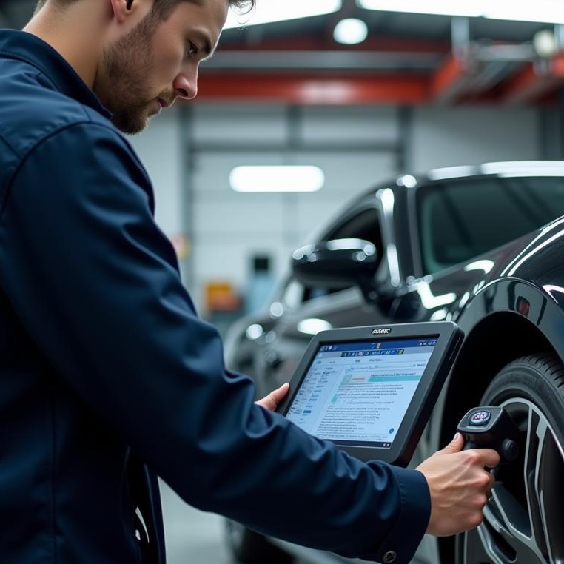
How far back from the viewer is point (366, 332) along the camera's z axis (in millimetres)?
1688

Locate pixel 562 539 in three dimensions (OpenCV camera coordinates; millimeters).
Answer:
(440, 405, 1475)

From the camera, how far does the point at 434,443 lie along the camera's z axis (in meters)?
1.90

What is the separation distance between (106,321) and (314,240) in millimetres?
3015

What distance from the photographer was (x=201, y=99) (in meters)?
13.4

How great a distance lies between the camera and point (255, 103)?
45.5ft

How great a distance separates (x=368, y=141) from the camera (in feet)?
47.0

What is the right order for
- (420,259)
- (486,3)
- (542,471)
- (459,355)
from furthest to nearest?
1. (486,3)
2. (420,259)
3. (459,355)
4. (542,471)

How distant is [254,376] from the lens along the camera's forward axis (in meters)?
3.65

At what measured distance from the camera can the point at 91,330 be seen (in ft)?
3.28

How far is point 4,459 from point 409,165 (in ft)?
44.6

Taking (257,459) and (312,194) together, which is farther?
(312,194)

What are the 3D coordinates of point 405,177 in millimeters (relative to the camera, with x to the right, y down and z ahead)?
(387, -329, 2965)

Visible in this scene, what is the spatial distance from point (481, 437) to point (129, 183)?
2.21 feet

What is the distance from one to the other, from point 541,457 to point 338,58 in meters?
12.4

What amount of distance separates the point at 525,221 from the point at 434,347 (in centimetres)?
136

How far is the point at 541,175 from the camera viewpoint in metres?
2.92

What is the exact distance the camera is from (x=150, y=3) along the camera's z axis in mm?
1193

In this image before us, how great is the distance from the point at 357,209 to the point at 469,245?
0.65 metres

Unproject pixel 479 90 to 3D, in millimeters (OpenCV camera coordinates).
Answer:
(2769, -2686, 13255)

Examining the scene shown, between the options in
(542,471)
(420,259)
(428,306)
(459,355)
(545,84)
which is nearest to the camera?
(542,471)

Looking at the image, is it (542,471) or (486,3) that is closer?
(542,471)
